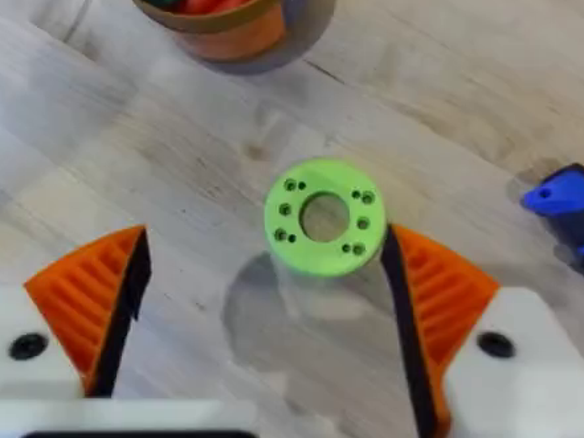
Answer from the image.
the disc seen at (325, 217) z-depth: 14.8 inches
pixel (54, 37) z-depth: 16.4 inches
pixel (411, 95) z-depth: 15.1 inches
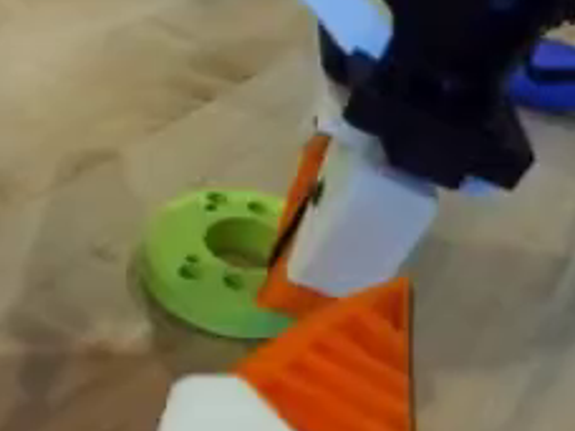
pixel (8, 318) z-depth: 15.0 inches
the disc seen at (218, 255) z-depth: 17.1 inches
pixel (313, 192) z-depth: 13.3 inches
